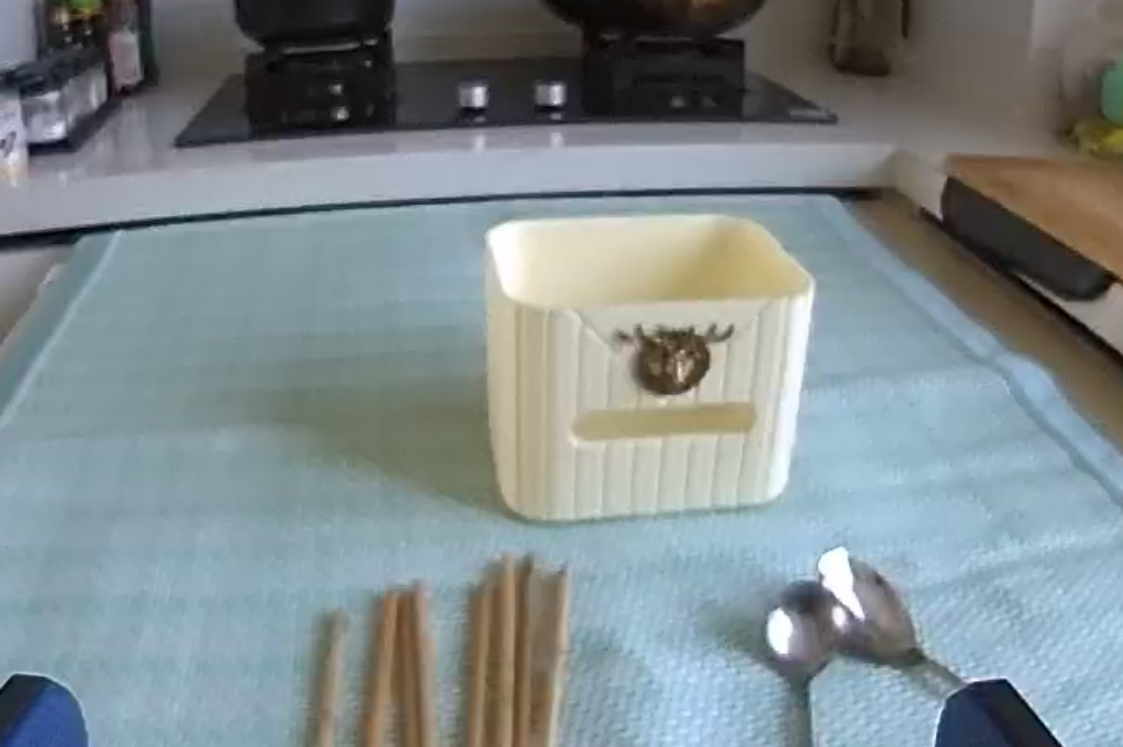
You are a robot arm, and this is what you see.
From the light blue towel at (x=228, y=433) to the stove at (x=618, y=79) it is 76.4 cm.
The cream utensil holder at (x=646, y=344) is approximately 16.0 cm in width.
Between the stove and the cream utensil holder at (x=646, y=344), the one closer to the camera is the cream utensil holder.
